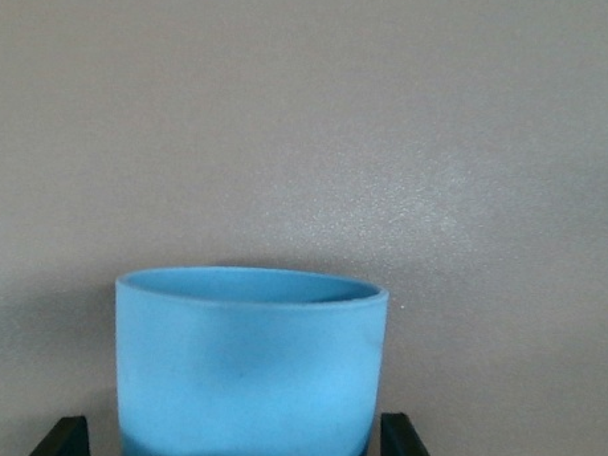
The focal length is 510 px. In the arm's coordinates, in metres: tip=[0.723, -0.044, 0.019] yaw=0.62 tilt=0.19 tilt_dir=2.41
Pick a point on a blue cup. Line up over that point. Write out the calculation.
Blue cup: pixel (249, 366)
Where the gripper would land: (235, 426)
Error right in the image ~ 0.008 m
Error up in the image ~ 0.027 m
Image right, in the arm's axes = (cos(yaw), sin(yaw)) = (cos(0.62), sin(0.62)) = (0.814, 0.581)
Image up, in the arm's axes = (-sin(yaw), cos(yaw)) = (-0.581, 0.814)
Move = error right * image right + error up * image up = 0.008 * (0.814, 0.581) + 0.027 * (-0.581, 0.814) = (-0.009, 0.027) m
Target = tip + move = (0.723, -0.044) + (-0.009, 0.027) = (0.714, -0.017) m
Distance to move = sqrt((-0.009)**2 + 0.027**2) = 0.028 m
Lined up already (within 0.02 m)? 0.028 >= 0.02, so no
